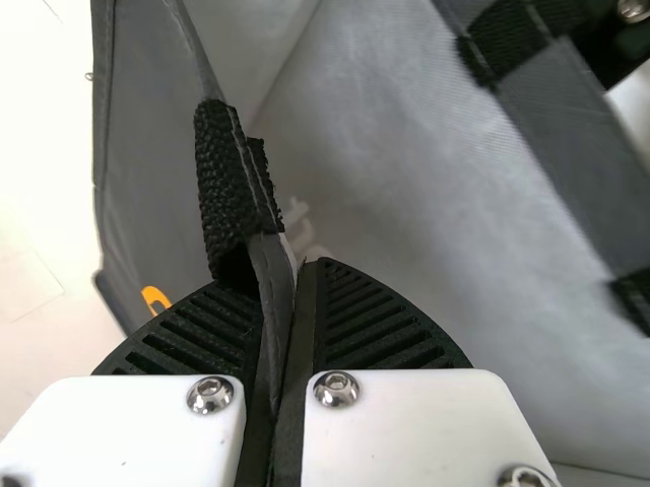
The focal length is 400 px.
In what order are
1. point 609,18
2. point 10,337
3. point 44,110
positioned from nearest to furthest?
point 609,18 → point 10,337 → point 44,110

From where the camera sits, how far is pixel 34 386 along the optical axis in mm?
380

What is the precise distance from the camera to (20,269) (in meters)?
0.416

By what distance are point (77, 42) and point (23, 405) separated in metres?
0.477

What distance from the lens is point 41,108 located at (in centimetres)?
49.7

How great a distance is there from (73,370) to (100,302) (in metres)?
0.072

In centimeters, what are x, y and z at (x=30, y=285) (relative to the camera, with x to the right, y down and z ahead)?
(-30.9, 4.5, 41.3)

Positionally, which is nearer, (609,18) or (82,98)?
(609,18)

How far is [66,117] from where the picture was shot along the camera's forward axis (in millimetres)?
504

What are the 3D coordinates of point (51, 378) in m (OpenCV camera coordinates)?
(-0.269, 0.134, 0.387)

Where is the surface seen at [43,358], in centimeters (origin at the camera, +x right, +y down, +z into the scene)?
(-28.0, 11.5, 39.1)

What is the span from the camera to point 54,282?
16.62 inches

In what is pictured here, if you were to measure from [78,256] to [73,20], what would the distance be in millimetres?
348

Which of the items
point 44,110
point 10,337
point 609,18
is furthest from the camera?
point 44,110

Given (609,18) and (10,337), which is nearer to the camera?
(609,18)

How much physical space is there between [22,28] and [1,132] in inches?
6.78

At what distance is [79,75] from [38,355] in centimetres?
37.2

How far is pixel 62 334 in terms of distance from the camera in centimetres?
40.6

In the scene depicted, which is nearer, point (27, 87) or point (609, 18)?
point (609, 18)

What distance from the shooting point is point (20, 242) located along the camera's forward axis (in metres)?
0.426

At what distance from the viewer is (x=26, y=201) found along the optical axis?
44.5 centimetres

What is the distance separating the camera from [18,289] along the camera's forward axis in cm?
40.7
